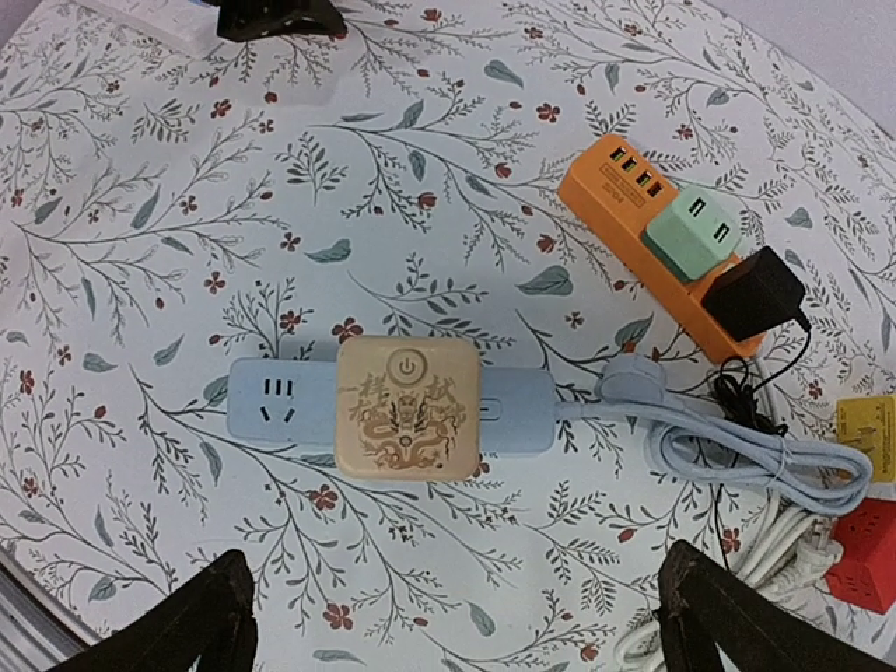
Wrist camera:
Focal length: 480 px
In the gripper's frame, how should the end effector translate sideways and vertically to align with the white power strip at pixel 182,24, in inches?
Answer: You'd move 8 in left and 7 in up.
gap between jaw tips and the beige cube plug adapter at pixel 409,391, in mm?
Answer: 94 mm.
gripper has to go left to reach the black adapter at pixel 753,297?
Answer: no
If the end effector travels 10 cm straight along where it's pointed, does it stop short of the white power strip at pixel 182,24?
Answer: yes
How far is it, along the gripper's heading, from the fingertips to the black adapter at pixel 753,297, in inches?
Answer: 5 in ahead.
